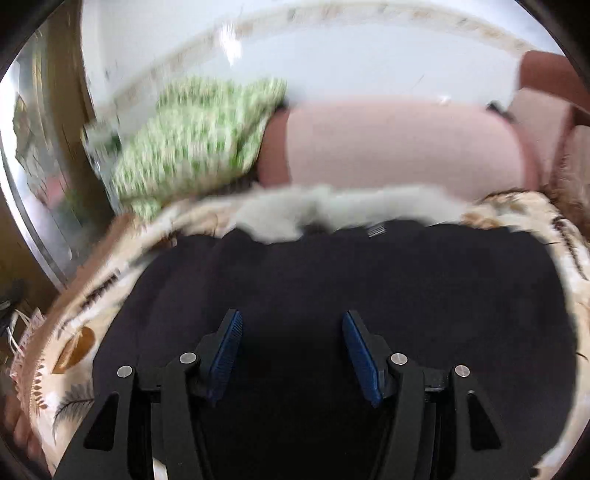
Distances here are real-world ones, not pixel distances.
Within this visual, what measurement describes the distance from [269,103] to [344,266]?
0.555 meters

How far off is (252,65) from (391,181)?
1.959ft

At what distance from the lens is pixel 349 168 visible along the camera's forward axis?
444 millimetres

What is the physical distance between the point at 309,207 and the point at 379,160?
24.3 centimetres

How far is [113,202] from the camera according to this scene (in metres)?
0.753

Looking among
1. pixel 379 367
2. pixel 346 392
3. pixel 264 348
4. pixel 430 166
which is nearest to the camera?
pixel 379 367

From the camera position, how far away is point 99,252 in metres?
0.493

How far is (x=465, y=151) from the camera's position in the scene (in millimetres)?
360

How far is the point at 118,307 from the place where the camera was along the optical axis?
0.303 metres

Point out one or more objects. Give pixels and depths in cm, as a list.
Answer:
- folded black garment [369, 281]: 14.1 cm

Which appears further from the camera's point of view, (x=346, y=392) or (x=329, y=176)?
(x=329, y=176)

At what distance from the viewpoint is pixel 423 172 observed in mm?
406

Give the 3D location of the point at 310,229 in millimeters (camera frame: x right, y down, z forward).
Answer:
(25, -32, 293)

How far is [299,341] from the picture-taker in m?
0.118

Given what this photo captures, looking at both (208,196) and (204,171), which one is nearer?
(204,171)

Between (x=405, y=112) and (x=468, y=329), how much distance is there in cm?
50.9

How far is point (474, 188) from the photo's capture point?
383 mm

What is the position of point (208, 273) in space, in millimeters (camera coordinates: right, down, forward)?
(-65, 15, 171)
